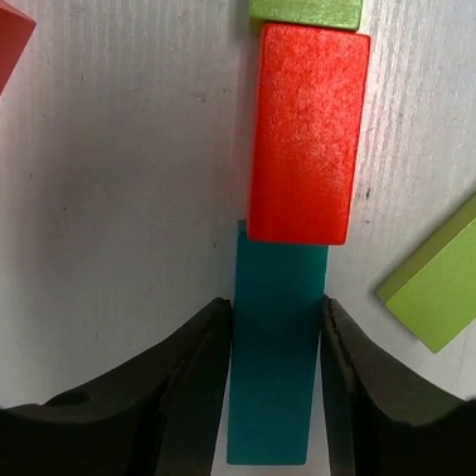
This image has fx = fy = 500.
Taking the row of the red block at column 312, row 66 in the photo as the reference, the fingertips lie below it.
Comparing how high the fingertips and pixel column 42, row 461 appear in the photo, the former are higher.
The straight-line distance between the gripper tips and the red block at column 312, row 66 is 3 in.
